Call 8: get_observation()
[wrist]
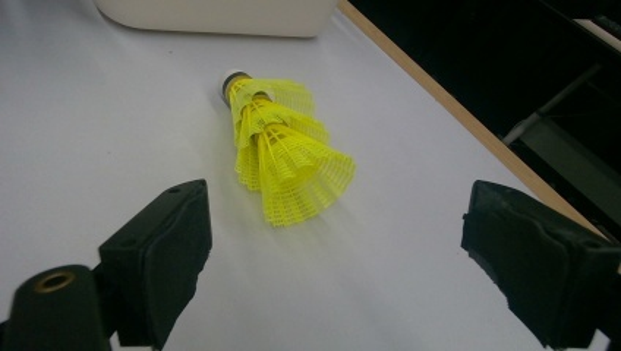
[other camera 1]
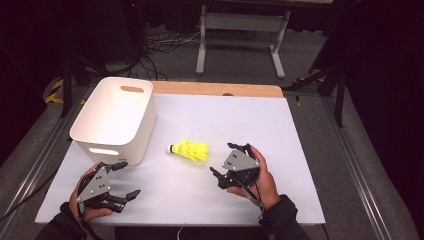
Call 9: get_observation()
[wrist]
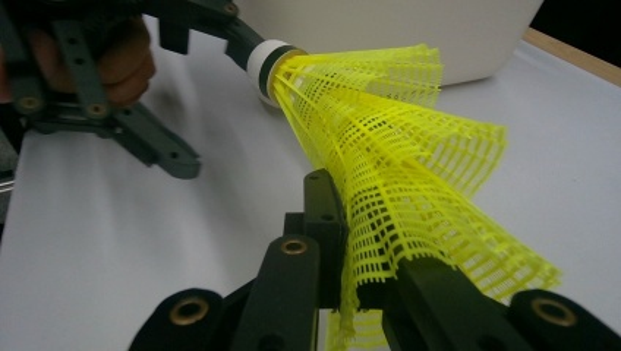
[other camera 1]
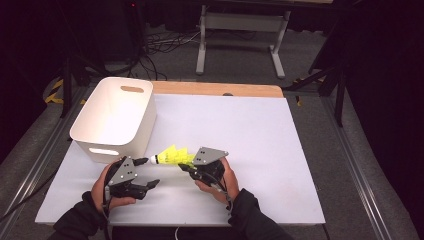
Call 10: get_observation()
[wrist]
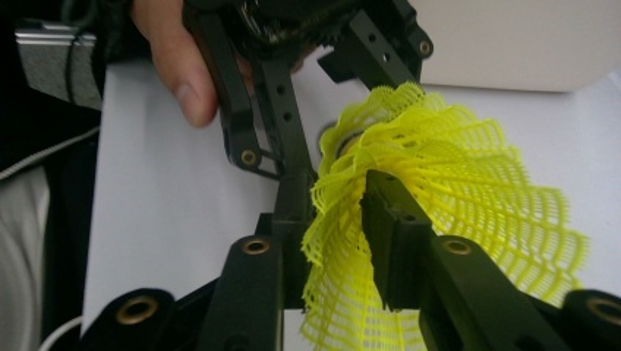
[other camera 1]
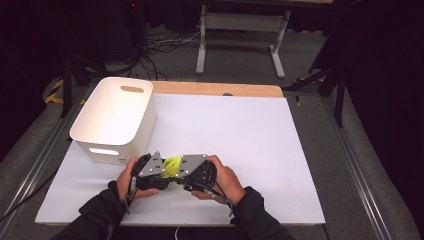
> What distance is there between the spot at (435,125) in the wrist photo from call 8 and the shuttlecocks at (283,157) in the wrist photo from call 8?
Approx. 25.4 cm.
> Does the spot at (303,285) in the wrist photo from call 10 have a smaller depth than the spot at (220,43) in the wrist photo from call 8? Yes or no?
Yes.
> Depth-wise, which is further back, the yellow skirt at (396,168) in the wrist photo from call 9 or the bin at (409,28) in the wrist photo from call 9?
The bin.
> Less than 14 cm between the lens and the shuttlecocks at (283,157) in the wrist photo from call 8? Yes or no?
No.
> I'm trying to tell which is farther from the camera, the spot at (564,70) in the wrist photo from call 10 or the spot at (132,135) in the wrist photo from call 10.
The spot at (564,70) in the wrist photo from call 10.
